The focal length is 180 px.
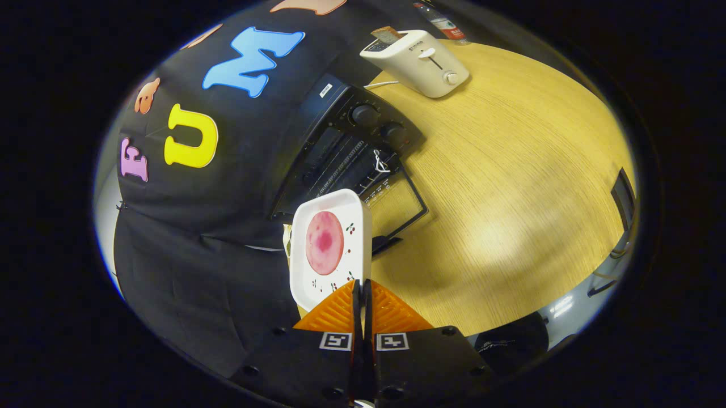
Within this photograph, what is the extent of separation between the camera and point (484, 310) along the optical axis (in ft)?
0.49

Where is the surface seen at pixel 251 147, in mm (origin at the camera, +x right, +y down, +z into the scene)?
(-437, -257, 546)

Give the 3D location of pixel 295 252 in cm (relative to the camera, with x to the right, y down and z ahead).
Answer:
(-9.9, 7.0, 22.6)

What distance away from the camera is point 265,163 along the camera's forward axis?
615 mm

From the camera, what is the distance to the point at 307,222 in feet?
0.77

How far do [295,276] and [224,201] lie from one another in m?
0.71

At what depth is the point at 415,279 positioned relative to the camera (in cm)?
24.7

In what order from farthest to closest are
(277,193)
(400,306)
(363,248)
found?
1. (277,193)
2. (363,248)
3. (400,306)

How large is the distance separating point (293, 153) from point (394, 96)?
37.6 cm

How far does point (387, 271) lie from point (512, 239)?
8.11 inches

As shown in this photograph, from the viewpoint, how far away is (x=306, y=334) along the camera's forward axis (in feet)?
0.20

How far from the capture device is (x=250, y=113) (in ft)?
1.48

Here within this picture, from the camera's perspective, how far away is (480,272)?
0.584 ft

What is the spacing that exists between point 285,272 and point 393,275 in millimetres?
596

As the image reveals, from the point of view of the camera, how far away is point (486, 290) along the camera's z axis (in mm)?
162

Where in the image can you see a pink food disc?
(324, 242)

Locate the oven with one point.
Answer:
(351,153)

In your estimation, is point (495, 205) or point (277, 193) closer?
point (495, 205)

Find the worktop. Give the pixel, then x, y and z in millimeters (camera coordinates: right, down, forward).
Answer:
(510, 187), at (183, -30, 179)

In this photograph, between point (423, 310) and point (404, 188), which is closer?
point (423, 310)
